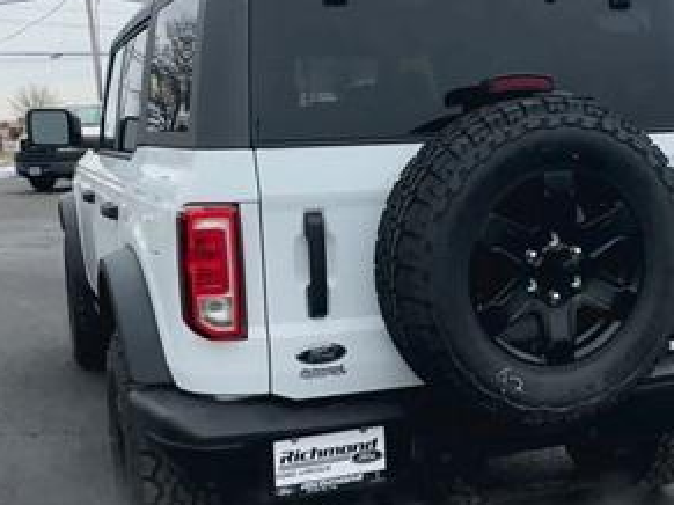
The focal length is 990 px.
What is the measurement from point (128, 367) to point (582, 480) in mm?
1991

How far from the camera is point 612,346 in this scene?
9.06 feet

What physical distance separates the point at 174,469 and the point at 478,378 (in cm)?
100

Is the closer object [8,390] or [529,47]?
[529,47]

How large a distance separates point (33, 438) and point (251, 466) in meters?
2.52

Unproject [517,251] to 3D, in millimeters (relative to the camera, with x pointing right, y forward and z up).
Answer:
(497, 2706, 3)

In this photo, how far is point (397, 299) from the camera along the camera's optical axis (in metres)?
2.63

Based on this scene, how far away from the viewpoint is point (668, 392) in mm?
2998

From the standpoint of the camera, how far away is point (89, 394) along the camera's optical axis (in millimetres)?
5631

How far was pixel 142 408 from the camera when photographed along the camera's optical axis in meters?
2.85

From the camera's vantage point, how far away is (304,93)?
2.86m

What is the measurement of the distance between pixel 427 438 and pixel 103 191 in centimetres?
205

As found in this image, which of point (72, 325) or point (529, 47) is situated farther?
point (72, 325)

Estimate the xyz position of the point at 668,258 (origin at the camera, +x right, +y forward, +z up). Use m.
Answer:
(0.93, 2.75, -0.02)

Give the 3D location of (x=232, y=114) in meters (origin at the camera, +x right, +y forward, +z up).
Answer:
(-0.29, 2.77, 0.38)

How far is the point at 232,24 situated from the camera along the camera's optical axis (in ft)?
9.29

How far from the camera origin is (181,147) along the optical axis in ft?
9.68

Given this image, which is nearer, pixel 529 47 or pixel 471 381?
pixel 471 381

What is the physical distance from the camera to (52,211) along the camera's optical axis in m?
17.4

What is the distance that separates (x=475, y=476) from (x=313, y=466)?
1456mm

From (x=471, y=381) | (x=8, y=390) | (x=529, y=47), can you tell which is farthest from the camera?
(x=8, y=390)

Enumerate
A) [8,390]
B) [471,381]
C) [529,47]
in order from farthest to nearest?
[8,390]
[529,47]
[471,381]

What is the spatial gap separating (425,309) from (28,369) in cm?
433
